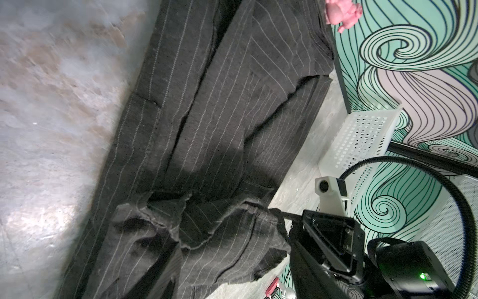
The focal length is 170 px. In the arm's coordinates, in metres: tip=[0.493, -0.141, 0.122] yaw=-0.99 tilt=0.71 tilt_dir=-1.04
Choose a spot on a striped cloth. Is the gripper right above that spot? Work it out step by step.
Striped cloth: pixel (221, 109)
Where the gripper would land: (171, 174)
Offset right in the image ≈ 0.058 m
Offset up in the image ≈ 0.045 m
Image right, in the arm's axes = (cos(yaw), sin(yaw)) = (cos(-0.99), sin(-0.99)) = (0.549, -0.836)
Image up, in the arm's axes = (-sin(yaw), cos(yaw)) = (0.836, 0.549)
Move = offset right × image right + offset up × image up = 0.058 × (0.549, -0.836) + 0.045 × (0.836, 0.549) = (0.069, -0.024) m
New position = tip + move = (0.493, -0.141) + (0.069, -0.024) = (0.562, -0.165) m
Length of the move = √(0.069² + (-0.024)²) = 0.073 m
Lined up (within 0.02 m)? 0.073 ≥ 0.02, so no
